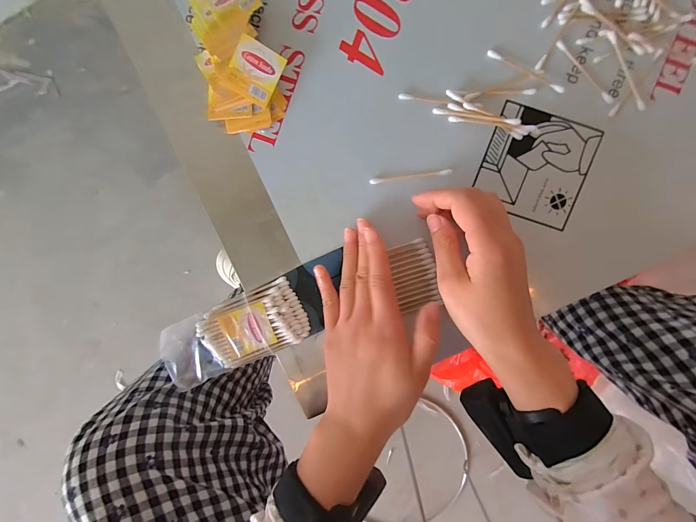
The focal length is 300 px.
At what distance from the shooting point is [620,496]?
0.173 meters

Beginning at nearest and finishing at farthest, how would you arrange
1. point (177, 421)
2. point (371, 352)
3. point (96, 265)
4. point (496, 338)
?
point (496, 338), point (371, 352), point (177, 421), point (96, 265)

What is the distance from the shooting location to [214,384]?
0.359 metres

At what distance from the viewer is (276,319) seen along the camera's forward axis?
0.270m

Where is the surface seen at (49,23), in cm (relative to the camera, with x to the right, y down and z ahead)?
(-70.2, -55.8, 71.4)

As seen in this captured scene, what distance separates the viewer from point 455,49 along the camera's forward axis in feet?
0.858

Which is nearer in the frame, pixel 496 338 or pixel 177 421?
pixel 496 338

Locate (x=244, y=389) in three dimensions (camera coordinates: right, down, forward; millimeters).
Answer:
(-134, 167, 393)

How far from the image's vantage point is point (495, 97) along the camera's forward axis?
26.2 centimetres

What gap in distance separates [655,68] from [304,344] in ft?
1.275

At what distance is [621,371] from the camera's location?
0.279 meters

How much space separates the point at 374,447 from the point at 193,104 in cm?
31.8

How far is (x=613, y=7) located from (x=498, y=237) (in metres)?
0.237

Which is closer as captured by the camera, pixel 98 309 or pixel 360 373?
pixel 360 373

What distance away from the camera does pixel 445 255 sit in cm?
22.7

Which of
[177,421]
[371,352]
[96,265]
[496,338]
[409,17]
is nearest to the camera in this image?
[496,338]

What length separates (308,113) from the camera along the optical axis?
0.270 m

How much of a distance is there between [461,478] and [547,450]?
0.692 m

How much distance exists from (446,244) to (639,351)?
0.732 feet

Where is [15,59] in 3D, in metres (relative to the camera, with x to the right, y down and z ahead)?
(-0.791, -0.481, 0.722)

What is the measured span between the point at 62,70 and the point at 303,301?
945 millimetres

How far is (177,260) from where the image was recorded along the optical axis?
0.722 meters
